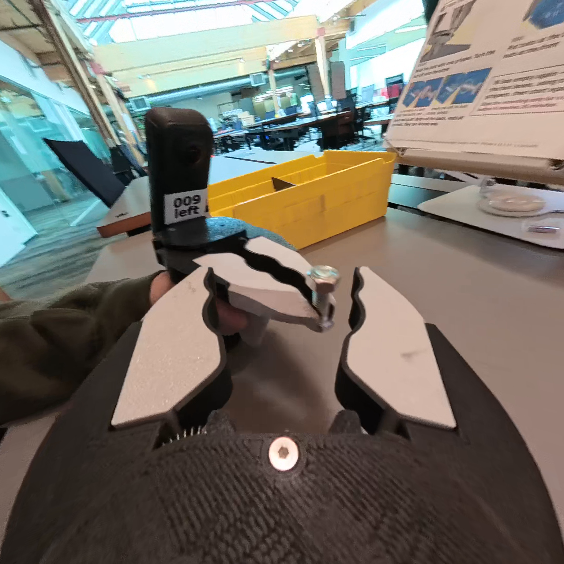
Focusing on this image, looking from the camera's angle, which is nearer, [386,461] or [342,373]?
[386,461]

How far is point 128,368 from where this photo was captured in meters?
0.07

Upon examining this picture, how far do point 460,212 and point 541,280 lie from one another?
184 mm

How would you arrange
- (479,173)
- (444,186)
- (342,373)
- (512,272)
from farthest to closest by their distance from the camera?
(444,186), (479,173), (512,272), (342,373)

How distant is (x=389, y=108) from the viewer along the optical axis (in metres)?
4.02

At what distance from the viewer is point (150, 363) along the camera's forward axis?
73 millimetres

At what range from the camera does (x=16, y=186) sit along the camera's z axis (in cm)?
404.7

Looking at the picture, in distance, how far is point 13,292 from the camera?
97.98 inches

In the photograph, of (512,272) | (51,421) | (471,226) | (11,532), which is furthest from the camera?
(471,226)

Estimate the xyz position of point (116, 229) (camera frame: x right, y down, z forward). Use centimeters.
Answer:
(-44.7, -14.0, 66.7)

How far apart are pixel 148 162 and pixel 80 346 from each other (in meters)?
0.19

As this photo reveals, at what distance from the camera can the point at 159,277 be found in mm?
222

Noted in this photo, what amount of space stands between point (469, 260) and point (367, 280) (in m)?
0.26

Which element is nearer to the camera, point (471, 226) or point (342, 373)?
point (342, 373)

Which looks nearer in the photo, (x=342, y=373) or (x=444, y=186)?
(x=342, y=373)

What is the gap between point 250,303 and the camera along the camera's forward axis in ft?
0.48

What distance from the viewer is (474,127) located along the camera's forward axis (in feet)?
0.93

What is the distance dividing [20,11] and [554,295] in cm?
715.2

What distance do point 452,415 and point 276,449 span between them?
0.04m

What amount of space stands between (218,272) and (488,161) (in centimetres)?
30.7

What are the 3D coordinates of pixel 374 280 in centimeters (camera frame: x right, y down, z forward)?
(4.2, -0.1, 11.2)

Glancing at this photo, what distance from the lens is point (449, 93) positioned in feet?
1.04

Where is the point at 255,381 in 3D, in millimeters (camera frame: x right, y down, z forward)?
(-24, 88, 219)
